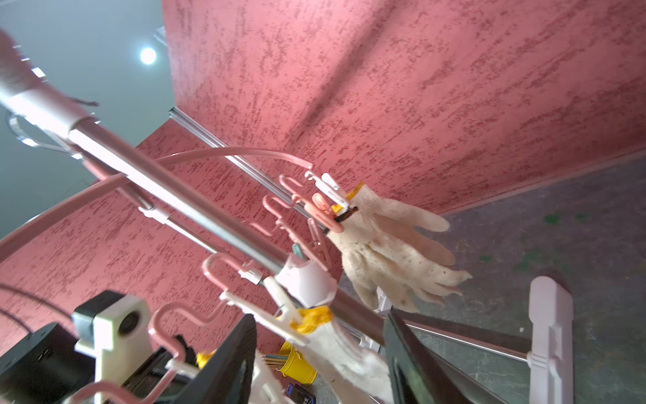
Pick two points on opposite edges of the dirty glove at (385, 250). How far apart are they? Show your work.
Real size ≈ 15.7 cm
Opposite edges: (344, 271), (447, 221)
Size in the image = √((447 − 344)² + (271 − 221)²) = 114 px
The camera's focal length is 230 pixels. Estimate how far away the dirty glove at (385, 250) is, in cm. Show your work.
Distance = focal length × real size ÷ size in the image = 230 × 15.7 ÷ 114 = 31.7 cm
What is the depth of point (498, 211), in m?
0.534
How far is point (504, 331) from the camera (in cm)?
39.6
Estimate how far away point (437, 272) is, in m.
0.293
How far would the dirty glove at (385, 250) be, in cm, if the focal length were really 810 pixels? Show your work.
Distance = focal length × real size ÷ size in the image = 810 × 15.7 ÷ 114 = 111.6 cm
